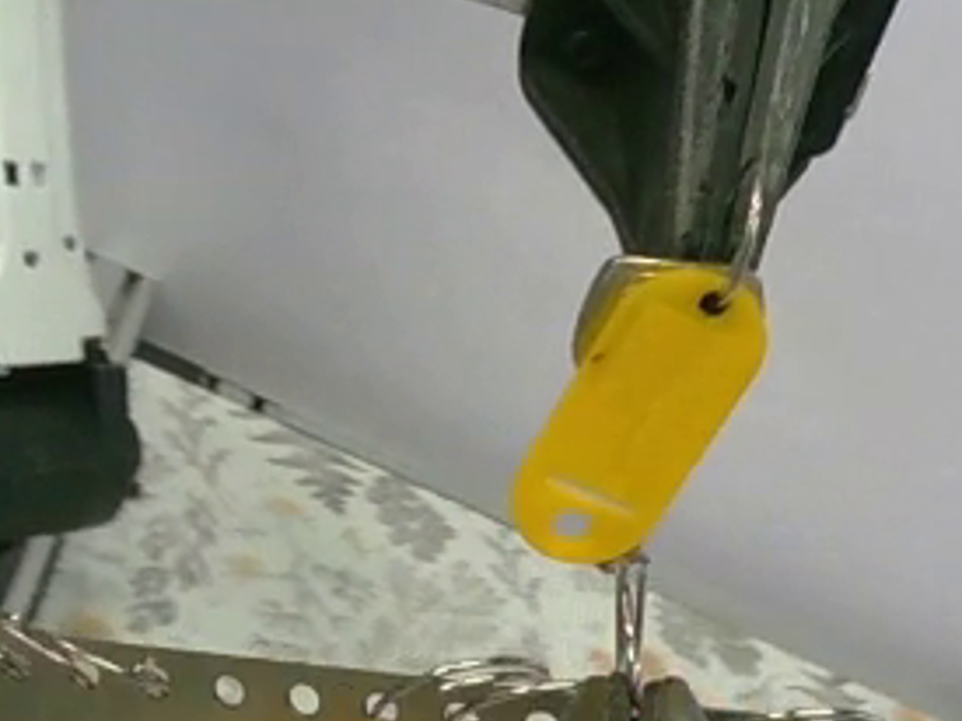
Query: Which direction of camera yaw, left or right, would take the yellow key at [669, 344] farther from the middle of the image?
Result: left
Query: If this photo were placed immediately to the right of another photo, would the yellow key at [669, 344] be closer to the join than to this photo's outer edge?
Result: no
